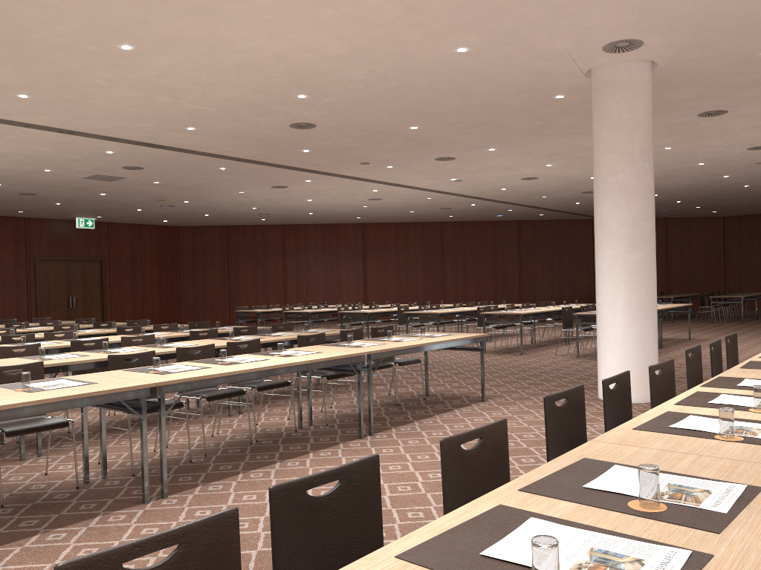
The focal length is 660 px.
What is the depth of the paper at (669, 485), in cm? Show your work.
Edge pixels: (595, 478), (737, 500)
True size ≈ 43.3 cm
Size in the image = √((737 − 595)² + (500 − 478)²) = 144 px
Distance from the camera = focal length × true size ÷ size in the image = 660 × 43.3 ÷ 144 = 198.5 cm
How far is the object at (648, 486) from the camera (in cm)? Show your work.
Edge pixels: (648, 463), (649, 510)
True size ≈ 13.0 cm
Size in the image = √((649 − 648)² + (510 − 463)²) = 47 px
Distance from the camera = focal length × true size ÷ size in the image = 660 × 13.0 ÷ 47 = 182.6 cm
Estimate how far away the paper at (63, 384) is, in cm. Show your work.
Edge pixels: (32, 387), (84, 381)
True size ≈ 36.5 cm
Size in the image = √((84 − 32)² + (387 − 381)²) = 52 px
Distance from the camera = focal length × true size ÷ size in the image = 660 × 36.5 ÷ 52 = 463.3 cm
